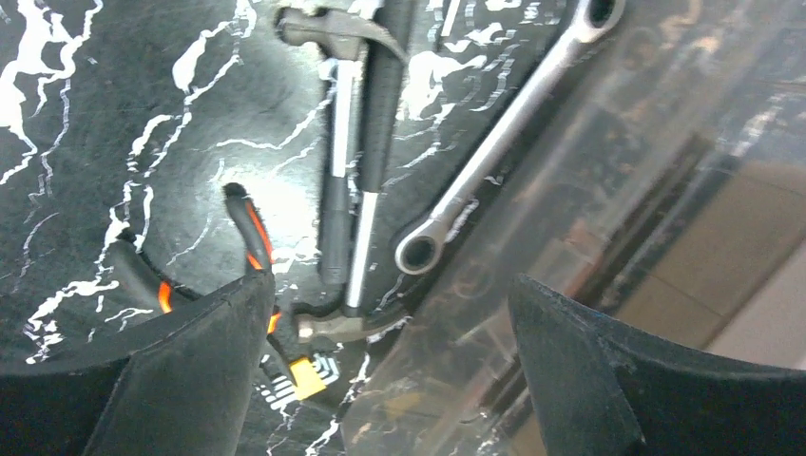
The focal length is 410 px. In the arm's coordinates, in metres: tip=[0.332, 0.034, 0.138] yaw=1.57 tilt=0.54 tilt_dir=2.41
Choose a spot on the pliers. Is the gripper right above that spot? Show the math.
Pliers: pixel (152, 289)
Spot straight below the gripper: (317, 173)
Gap right in the picture ≈ -0.103 m
Gap up in the picture ≈ -0.052 m
Picture right, in the arm's axes = (cos(yaw), sin(yaw)) = (cos(1.57), sin(1.57)) = (0.001, 1.000)
Picture up, in the arm's axes = (-sin(yaw), cos(yaw)) = (-1.000, 0.001)
Move = gap right · picture right + gap up · picture up = -0.103 · (0.001, 1.000) + (-0.052) · (-1.000, 0.001) = (0.052, -0.103) m
Target = tip + move = (0.332, 0.034) + (0.052, -0.103) = (0.384, -0.069) m
Distance to move = √(0.052² + (-0.103)²) = 0.115 m
Lined up (within 0.02 m)? 0.115 ≥ 0.02, so no
